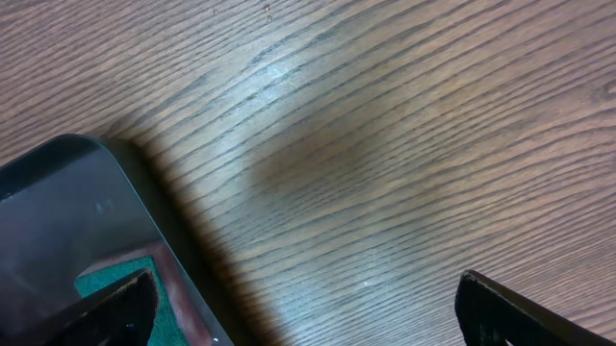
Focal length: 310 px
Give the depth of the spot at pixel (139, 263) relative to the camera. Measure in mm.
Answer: About 214 mm.
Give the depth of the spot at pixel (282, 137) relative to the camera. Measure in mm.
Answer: About 212 mm.
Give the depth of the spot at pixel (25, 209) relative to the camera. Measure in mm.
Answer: About 216 mm.
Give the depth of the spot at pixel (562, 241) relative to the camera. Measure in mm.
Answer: About 232 mm.
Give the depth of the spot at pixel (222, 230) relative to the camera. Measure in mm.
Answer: About 226 mm.
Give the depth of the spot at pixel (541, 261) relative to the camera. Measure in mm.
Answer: About 235 mm.
